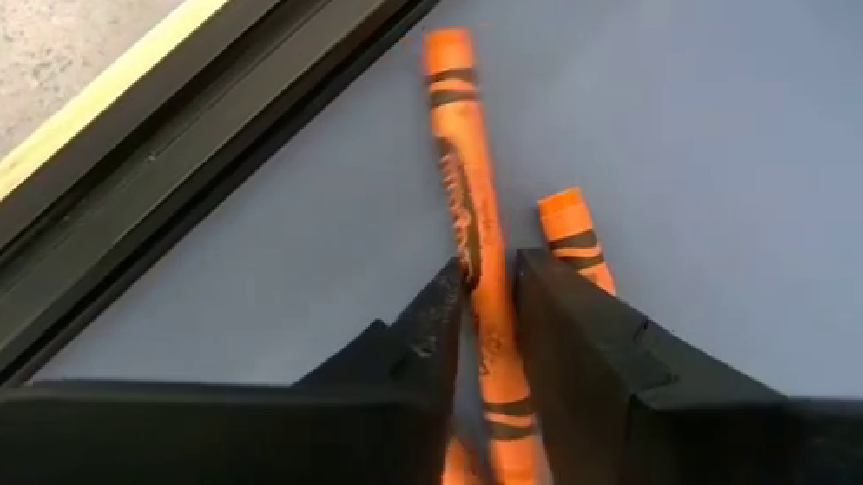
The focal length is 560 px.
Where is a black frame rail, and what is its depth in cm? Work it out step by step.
Pixel: (58, 251)
Endpoints: (146, 77), (240, 181)
Size in pixels = √((240 - 146)² + (181 - 77)²) = 140 px
Actual size ≈ 2.3 cm
Distance = focal length · actual size / size in pixels = 560 · 2.3 / 140 = 9.2 cm
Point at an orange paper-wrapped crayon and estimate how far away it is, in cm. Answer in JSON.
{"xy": [450, 65], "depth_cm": 9.6}
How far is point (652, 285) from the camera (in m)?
0.097
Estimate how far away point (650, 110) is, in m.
0.100
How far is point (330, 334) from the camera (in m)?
0.096
